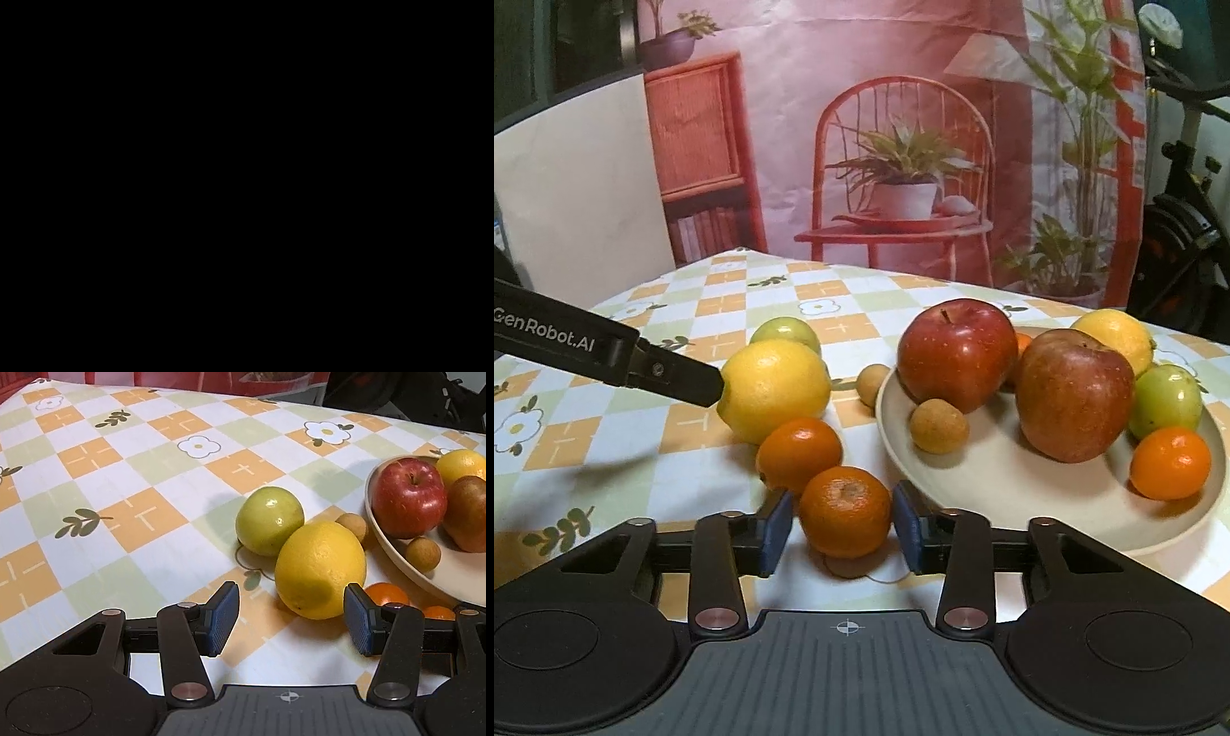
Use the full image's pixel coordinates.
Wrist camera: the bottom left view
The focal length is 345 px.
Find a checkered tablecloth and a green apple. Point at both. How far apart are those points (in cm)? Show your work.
Checkered tablecloth: pixel (113, 492), depth ≈ 26.2 cm
Green apple: pixel (268, 519), depth ≈ 21.7 cm
Offset in the image plane ≈ 13.7 cm
Depth offset = 26.2 - 21.7 = 4.5 cm
Straight-line distance = √(offset in the image plane² + depth offset²) = √(13.7² + 4.5²) = 14.4 cm
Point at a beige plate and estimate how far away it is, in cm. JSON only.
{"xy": [481, 580], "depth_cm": 25.3}
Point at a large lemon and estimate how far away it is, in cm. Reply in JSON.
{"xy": [319, 569], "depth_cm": 18.2}
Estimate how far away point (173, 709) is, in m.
0.054
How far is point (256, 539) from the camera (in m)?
0.219
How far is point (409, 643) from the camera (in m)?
0.079
